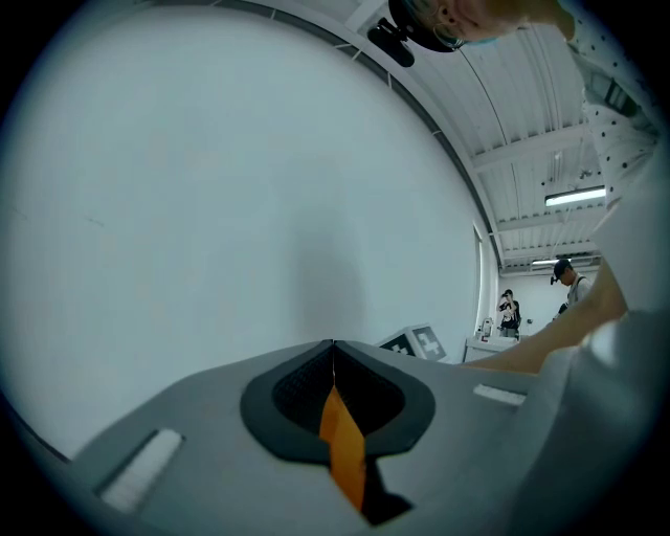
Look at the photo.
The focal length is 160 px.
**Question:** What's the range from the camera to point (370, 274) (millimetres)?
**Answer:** Maybe 517 mm.

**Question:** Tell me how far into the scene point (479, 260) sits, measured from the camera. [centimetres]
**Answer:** Close to 239.7 cm.

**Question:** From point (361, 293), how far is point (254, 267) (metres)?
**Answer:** Close to 0.319 m.

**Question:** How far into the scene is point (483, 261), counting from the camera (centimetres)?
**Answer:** Estimated at 247.7 cm.

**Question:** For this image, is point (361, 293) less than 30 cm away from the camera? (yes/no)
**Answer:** no

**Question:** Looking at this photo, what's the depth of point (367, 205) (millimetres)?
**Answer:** I'd say 541 mm.

